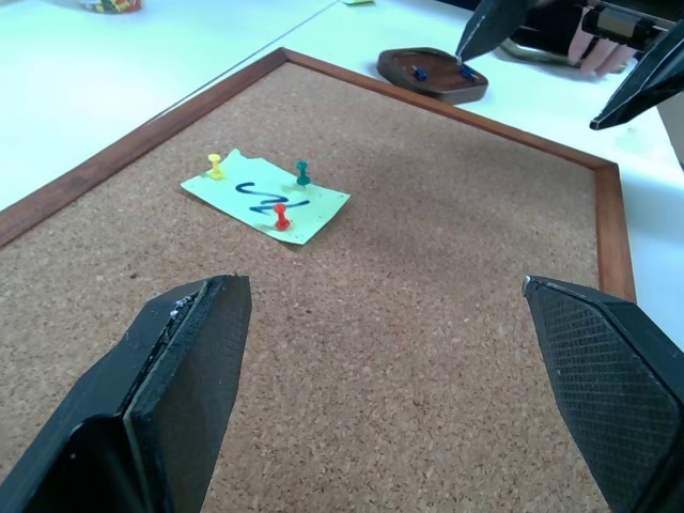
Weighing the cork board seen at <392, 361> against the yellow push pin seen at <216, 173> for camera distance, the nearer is the cork board.
